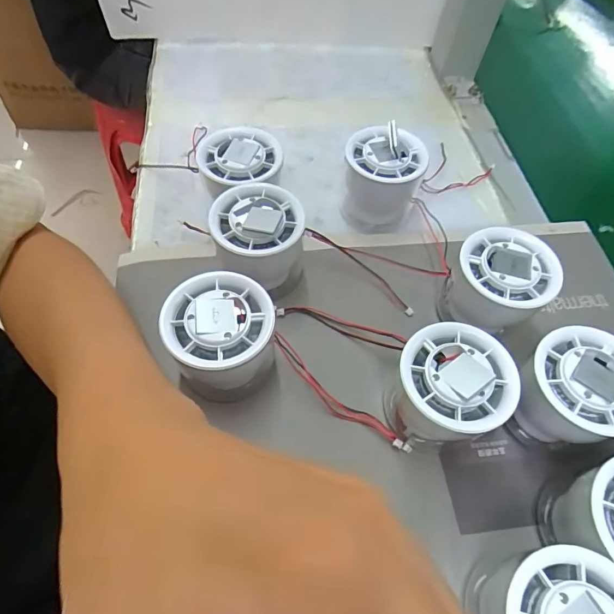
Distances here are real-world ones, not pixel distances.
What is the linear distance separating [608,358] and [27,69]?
173.6 cm

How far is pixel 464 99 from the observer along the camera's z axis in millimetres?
437

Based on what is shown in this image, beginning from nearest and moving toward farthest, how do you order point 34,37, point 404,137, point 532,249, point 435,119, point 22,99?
point 532,249
point 404,137
point 435,119
point 34,37
point 22,99

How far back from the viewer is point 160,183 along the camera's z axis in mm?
343

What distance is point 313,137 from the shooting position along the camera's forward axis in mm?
378

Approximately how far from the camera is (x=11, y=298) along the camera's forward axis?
0.765ft

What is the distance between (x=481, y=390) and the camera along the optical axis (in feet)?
0.625

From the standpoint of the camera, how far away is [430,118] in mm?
400

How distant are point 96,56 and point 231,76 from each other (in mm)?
488

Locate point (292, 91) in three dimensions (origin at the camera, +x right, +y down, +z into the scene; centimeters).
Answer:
(-1.4, -21.5, 42.1)

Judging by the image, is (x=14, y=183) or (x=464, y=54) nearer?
(x=14, y=183)

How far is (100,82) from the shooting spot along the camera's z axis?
795 mm

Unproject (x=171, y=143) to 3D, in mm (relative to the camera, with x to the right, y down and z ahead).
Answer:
(-120, -143, 368)

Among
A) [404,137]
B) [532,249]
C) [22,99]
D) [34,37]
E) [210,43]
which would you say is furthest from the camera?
[22,99]

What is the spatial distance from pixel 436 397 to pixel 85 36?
0.845 metres

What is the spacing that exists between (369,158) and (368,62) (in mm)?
243

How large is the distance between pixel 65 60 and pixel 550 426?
3.179 feet

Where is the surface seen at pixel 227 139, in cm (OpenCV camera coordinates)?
(-5.4, -11.4, 28.7)

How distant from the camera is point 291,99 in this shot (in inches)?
16.10

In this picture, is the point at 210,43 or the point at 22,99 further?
the point at 22,99

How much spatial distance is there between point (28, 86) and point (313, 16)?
1386 mm

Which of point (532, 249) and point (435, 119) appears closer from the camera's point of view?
point (532, 249)

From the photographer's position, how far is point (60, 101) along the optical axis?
1.428 metres
